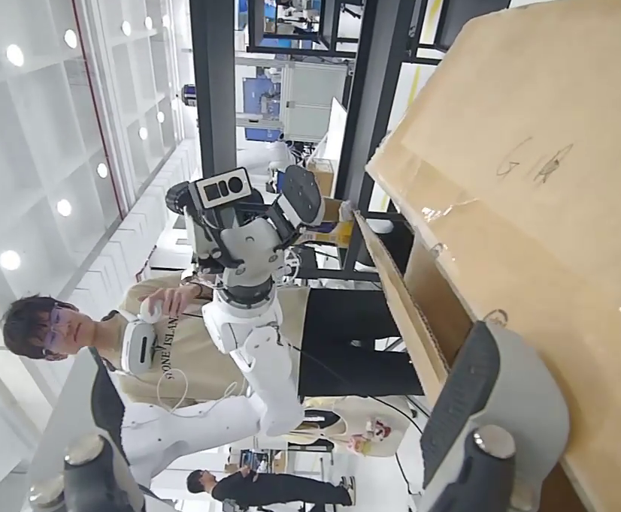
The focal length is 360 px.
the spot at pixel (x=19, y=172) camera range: 395 cm.
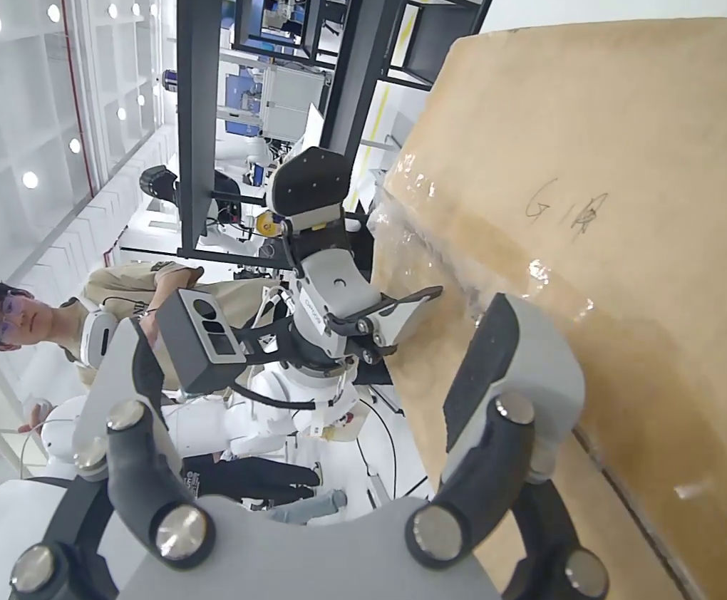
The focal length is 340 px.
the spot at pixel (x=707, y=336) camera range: 10 cm.
